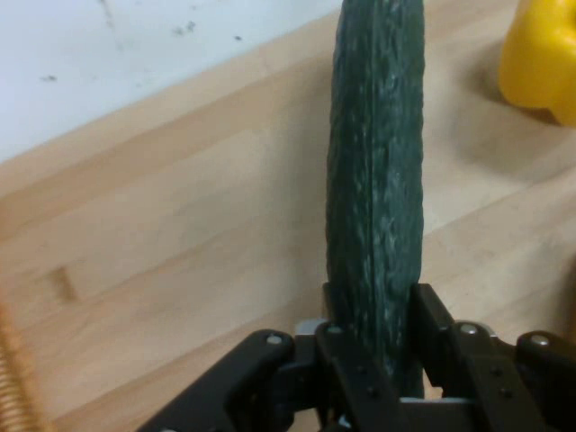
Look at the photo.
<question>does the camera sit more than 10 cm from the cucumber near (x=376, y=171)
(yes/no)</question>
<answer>Yes</answer>
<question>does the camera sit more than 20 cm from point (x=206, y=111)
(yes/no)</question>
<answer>Yes</answer>
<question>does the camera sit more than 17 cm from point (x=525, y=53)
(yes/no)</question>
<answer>Yes</answer>
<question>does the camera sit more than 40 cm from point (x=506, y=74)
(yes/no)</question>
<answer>No</answer>
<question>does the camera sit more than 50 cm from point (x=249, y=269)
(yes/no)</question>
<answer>No</answer>
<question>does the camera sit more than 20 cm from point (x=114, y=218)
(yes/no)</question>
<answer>Yes</answer>
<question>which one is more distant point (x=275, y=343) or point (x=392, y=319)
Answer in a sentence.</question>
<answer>Point (x=392, y=319) is deeper.</answer>
